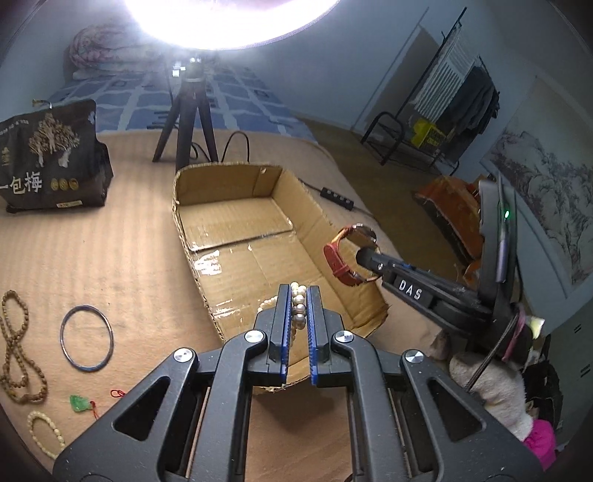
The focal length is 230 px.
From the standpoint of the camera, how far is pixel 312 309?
0.340ft

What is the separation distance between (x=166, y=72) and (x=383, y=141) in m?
2.100

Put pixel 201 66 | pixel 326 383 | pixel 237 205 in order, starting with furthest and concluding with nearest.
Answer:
1. pixel 237 205
2. pixel 201 66
3. pixel 326 383

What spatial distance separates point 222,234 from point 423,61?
2424 millimetres

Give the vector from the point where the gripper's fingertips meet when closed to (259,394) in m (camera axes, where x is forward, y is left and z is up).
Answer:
(0.050, 0.036, -0.122)

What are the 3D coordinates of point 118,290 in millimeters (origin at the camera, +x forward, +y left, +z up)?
(183, 191, -60)

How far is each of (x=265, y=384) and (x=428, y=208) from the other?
172.1cm

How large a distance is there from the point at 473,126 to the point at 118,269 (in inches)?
100.28

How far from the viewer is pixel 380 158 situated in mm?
1795

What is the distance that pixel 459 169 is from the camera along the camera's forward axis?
7.691 feet

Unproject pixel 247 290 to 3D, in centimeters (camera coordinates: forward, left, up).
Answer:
(24.7, 5.6, -6.3)

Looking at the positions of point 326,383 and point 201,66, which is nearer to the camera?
point 326,383

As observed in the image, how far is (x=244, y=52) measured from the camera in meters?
1.093

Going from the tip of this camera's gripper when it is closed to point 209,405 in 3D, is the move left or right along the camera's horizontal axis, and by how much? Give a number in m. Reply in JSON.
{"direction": "left", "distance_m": 0.024}

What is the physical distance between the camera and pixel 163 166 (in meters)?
0.324

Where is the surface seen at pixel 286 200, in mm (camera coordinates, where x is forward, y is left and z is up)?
(345, 17, 50)

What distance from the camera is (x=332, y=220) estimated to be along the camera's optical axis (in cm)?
39.8

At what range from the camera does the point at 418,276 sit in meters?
0.127

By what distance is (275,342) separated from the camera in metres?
0.078

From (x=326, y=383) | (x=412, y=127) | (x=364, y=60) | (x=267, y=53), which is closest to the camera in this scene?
(x=326, y=383)

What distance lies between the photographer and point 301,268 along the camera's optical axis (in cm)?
29.7

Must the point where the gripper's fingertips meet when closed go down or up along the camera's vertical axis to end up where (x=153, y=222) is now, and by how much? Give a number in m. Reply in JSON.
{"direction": "up", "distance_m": 0.049}

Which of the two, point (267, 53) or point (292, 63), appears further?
point (292, 63)

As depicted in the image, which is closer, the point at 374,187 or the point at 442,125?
the point at 374,187

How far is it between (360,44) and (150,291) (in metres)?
1.949

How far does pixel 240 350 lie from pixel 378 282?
1.021ft

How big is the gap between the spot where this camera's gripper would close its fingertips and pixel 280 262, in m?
0.162
